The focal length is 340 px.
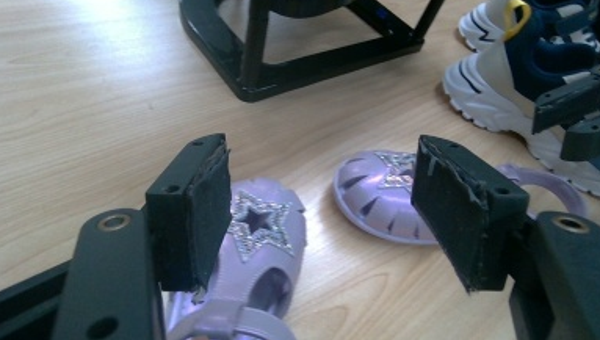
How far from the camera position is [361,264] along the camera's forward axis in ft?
0.767

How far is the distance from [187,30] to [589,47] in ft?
1.261

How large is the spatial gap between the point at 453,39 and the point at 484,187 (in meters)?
0.468

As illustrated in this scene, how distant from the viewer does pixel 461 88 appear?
0.354 metres

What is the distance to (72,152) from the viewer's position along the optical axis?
0.234 metres

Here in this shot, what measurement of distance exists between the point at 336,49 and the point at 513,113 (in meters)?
0.193

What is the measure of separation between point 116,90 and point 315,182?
178mm

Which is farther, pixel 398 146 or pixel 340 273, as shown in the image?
pixel 398 146

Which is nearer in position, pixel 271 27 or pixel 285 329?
pixel 285 329

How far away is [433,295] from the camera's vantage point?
232 mm

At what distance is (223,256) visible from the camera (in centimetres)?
16.2

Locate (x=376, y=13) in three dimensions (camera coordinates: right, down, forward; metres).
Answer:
(0.100, -0.204, 0.437)

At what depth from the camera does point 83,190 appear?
0.720 ft

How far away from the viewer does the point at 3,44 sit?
0.277 metres

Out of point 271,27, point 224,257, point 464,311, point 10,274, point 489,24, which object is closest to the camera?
point 224,257

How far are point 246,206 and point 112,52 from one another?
216 millimetres

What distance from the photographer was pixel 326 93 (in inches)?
13.16

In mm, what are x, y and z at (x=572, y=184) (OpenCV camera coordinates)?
(271, 14, 335)

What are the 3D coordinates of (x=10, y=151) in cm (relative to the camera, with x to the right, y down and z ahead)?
(-19.2, -1.2, 22.4)

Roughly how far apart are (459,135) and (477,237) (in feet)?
0.974

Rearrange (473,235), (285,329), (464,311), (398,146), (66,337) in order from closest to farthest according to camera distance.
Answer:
(66,337) → (473,235) → (285,329) → (464,311) → (398,146)

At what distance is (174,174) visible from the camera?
0.082 meters

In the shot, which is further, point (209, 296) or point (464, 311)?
point (464, 311)
